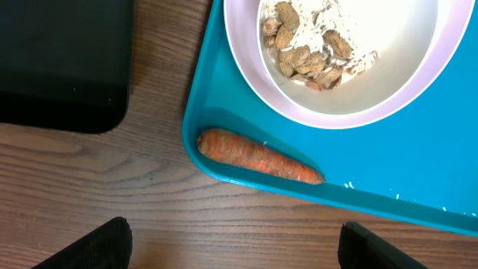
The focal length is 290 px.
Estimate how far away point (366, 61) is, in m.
0.224
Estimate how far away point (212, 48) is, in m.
0.219
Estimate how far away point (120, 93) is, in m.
0.230
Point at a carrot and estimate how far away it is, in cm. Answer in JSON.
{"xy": [227, 148], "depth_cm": 22.8}
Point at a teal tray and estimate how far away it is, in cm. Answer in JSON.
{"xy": [425, 163], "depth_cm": 28.3}
